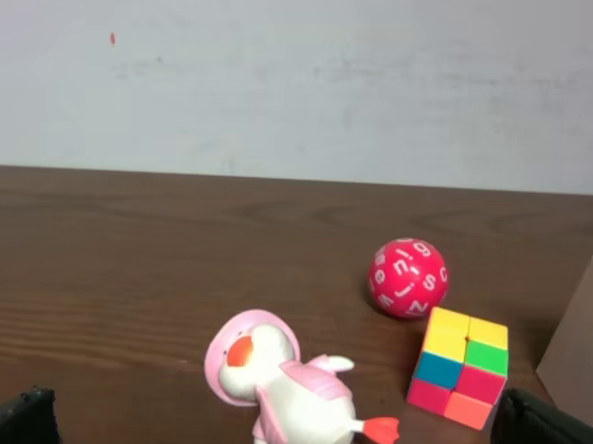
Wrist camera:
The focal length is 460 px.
If the picture were mirrored horizontally, on which side of the duck at <308, 426> would the red toy at <408, 274> show up, left or right? -> left
From the camera's perspective, is 'to the right of the duck at <308, 426>' a wrong description of where the colour cube at <460, 373> is? -> no
Between saying the colour cube at <460, 373> is on the photo's right and saying it is on the photo's left, which is the mistake, the first or the second? -> the second
Stitching this image onto the left end of a panorama, would the red toy at <408, 274> sit nearer the stitch line than the far edge? -> yes
